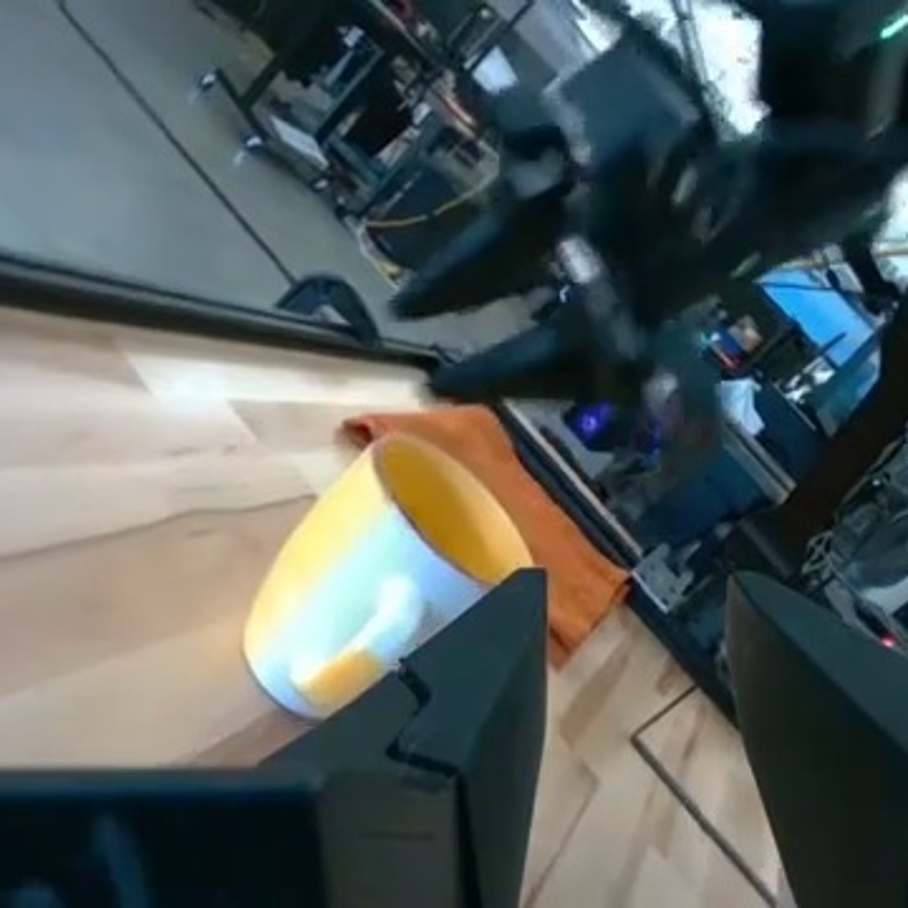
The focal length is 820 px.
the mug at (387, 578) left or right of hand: left
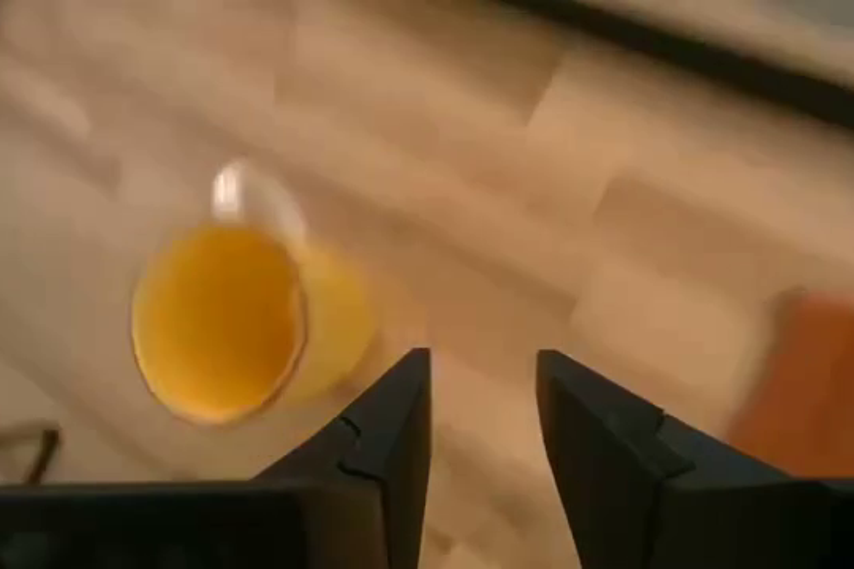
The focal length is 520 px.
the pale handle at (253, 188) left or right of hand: left
